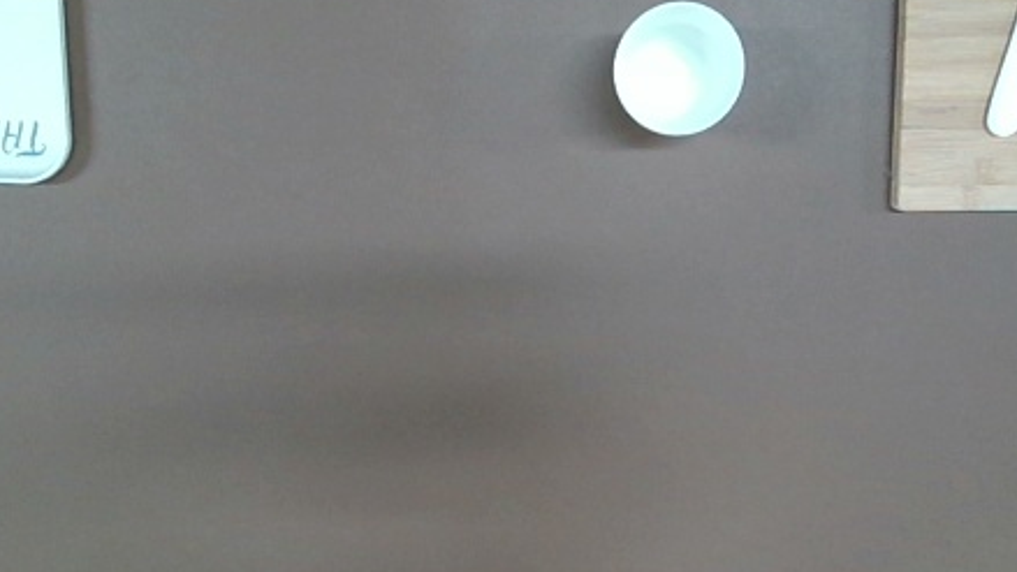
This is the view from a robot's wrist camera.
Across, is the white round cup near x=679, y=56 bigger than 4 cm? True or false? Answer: true
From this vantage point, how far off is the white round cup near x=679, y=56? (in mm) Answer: 559 mm
